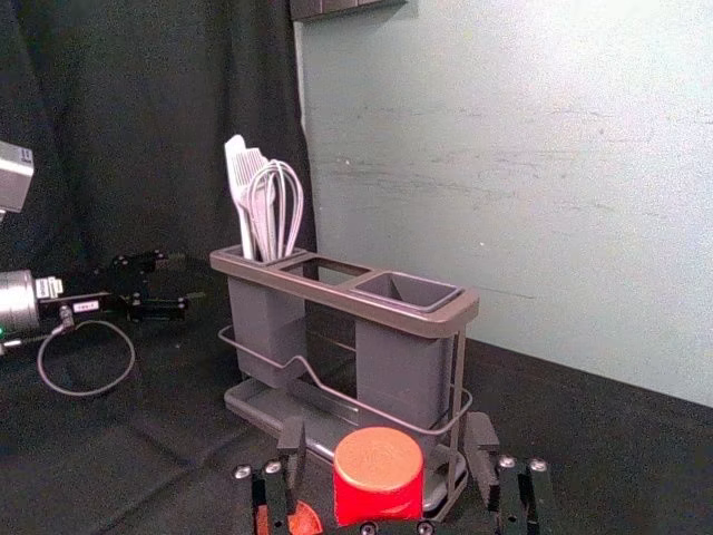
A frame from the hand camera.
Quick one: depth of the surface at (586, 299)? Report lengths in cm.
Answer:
75.5 cm.
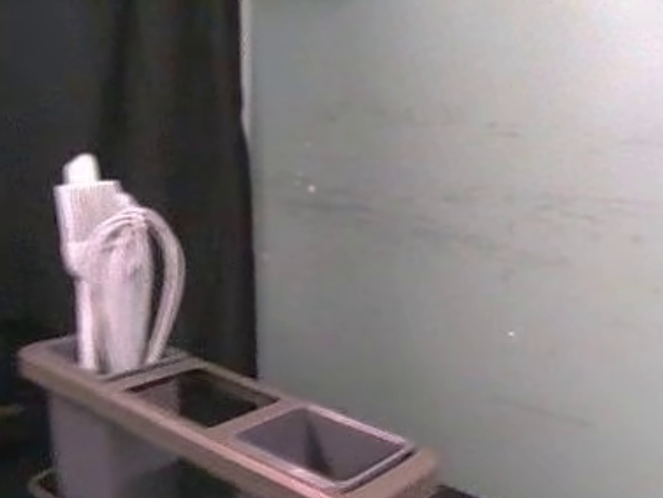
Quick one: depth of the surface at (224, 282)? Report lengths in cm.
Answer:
106.0 cm.
